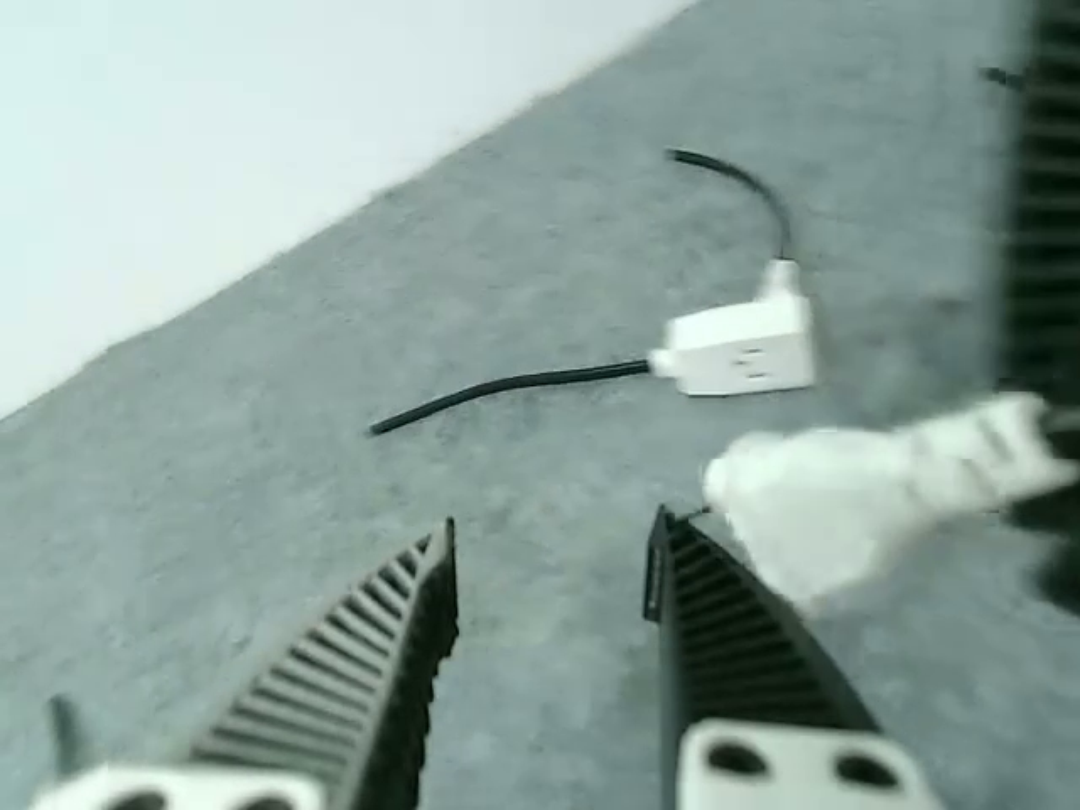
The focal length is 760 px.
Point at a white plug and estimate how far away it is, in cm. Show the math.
Pixel: (751, 346)
Opposite edges: (666, 336), (810, 322)
Span in pixels = sqrt((810 - 666)**2 + (336 - 322)**2) = 145 px
Physical span ~ 5.2 cm
Distance from the camera = focal length * physical span / span in pixels = 760 * 5.2 / 145 = 27.3 cm
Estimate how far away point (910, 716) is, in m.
0.209
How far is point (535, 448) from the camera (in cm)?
31.0
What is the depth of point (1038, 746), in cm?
19.5
